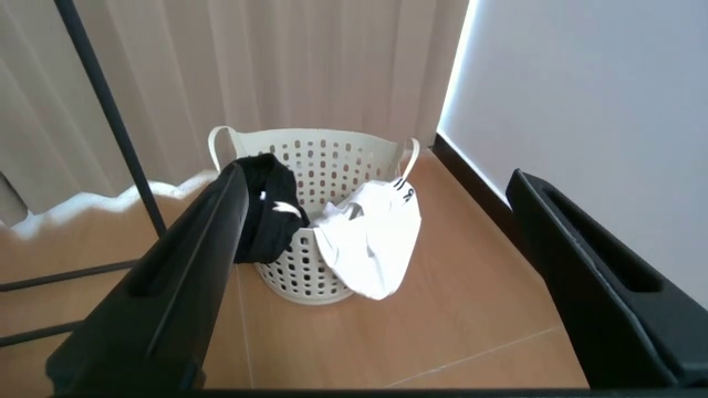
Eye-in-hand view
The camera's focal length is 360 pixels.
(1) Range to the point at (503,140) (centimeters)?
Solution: about 111.5 centimeters
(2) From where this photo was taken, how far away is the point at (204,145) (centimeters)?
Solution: about 118.8 centimeters
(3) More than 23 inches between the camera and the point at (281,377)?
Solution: yes
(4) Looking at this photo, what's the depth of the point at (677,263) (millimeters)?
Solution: about 716 millimeters
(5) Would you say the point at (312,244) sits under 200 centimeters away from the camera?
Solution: yes
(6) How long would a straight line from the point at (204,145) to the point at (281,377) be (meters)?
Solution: about 0.773 meters
